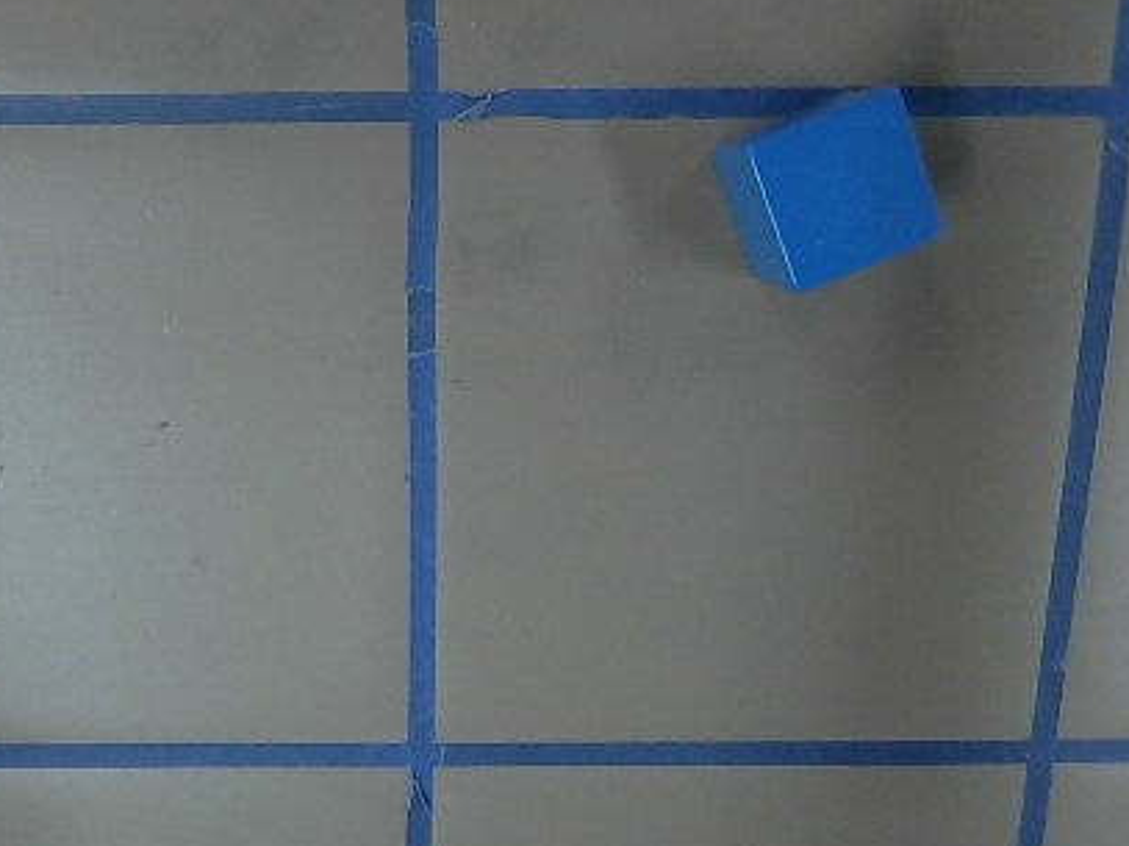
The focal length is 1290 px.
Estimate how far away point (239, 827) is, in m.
0.507
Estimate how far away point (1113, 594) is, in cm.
48.1
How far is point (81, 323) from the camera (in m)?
0.458
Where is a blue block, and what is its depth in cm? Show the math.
Pixel: (828, 195)
Opposite edges: (737, 228), (918, 158)
Size in the image = sqrt((918 - 737)^2 + (228 - 158)^2) = 194 px
Actual size: about 5.9 cm
Depth = focal length * actual size / size in the image = 1290 * 5.9 / 194 = 39.2 cm
